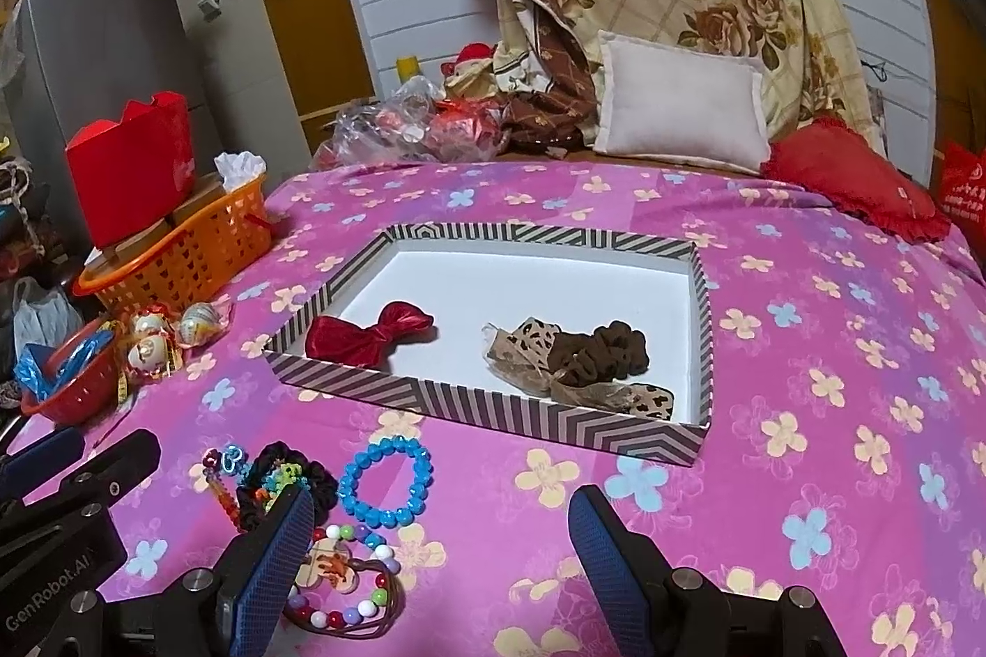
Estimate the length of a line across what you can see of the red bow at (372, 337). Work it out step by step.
Real span ≈ 10.3 cm
Opposite edges: (305, 351), (433, 326)
Span in pixels = √((433 - 305)² + (351 - 326)²) = 130 px
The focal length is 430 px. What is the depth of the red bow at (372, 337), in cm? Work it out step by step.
Depth = focal length · real span / span in pixels = 430 · 10.3 / 130 = 34.1 cm
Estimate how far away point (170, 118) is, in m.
0.412
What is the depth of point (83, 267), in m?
0.861
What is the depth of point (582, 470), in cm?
23.6
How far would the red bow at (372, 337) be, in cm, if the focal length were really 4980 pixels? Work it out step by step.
Depth = focal length · real span / span in pixels = 4980 · 10.3 / 130 = 394.6 cm
